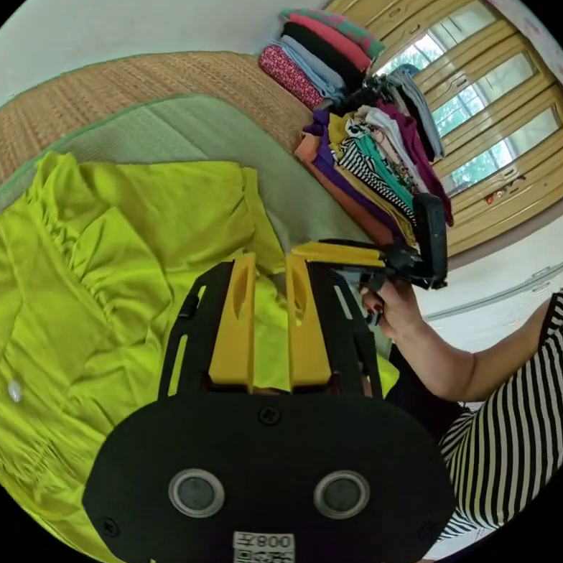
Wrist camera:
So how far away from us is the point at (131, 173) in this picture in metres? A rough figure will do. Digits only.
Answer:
0.21
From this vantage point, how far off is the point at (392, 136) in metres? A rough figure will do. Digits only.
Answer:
0.33
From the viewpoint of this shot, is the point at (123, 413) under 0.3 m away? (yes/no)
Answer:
yes
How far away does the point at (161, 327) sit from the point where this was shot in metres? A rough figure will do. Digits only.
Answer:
0.19
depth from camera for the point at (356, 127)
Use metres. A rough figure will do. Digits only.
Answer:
0.39
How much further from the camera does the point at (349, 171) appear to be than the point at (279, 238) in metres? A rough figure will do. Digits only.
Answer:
0.08
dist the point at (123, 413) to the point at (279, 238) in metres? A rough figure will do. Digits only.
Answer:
0.32
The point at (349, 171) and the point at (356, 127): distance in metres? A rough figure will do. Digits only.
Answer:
0.13
